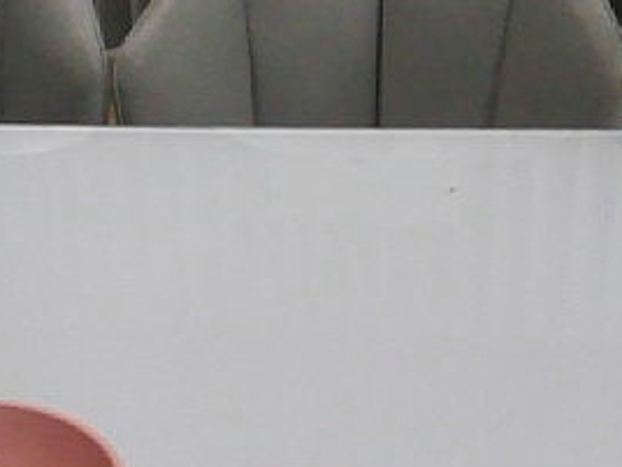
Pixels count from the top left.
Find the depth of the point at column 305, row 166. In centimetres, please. 80.3 cm
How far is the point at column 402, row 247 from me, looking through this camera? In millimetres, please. 666 mm
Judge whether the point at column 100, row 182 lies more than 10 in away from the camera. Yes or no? Yes
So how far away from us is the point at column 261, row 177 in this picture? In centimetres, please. 78.5 cm
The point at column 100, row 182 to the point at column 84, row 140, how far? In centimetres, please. 10.0 cm
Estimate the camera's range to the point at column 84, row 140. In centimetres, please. 87.1 cm
